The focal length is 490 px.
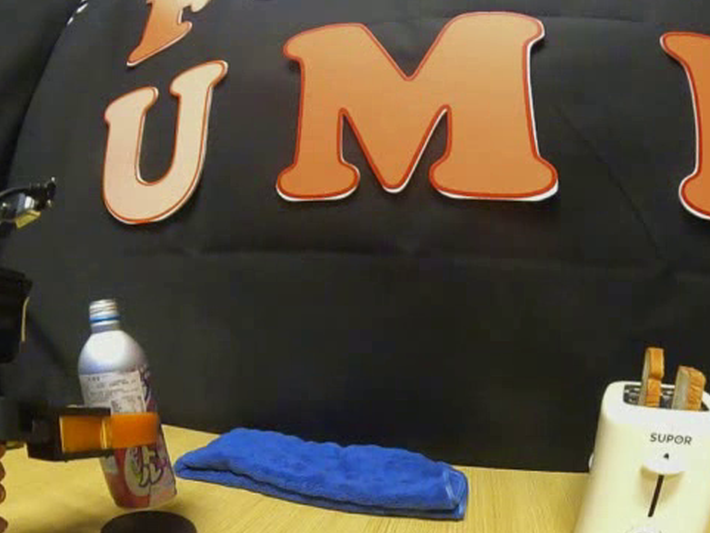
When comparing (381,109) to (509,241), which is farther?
(381,109)

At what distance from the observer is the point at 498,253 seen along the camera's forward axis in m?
0.544

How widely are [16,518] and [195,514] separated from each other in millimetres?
206

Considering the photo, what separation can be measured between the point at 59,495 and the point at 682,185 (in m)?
0.823

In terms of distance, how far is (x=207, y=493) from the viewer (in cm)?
46.8

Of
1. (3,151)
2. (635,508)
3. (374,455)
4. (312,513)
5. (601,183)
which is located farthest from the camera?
(3,151)

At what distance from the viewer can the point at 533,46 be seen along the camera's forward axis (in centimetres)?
51.6

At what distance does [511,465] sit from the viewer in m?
0.545

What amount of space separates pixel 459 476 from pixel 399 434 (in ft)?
0.384

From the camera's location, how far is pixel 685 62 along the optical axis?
425mm

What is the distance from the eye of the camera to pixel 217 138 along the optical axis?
0.718m

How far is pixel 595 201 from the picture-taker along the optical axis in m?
0.490

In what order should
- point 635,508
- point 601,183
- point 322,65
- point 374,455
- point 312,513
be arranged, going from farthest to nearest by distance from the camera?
1. point 322,65
2. point 374,455
3. point 601,183
4. point 312,513
5. point 635,508

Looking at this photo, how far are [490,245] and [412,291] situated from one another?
0.387 ft

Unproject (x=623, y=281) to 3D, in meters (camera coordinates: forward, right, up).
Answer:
(0.479, 0.306, -0.006)

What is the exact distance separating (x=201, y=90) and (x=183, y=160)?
0.488 ft

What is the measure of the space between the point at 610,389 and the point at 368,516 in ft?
0.992

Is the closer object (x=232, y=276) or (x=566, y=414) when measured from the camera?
(x=566, y=414)

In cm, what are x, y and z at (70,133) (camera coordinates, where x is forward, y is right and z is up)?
(88.5, -62.5, 37.2)

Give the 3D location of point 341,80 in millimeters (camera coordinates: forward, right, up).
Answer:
(633, -18, 307)

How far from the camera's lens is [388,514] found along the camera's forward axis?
43.3 centimetres

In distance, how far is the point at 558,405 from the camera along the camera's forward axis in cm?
51.7

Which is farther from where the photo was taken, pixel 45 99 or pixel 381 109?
pixel 45 99
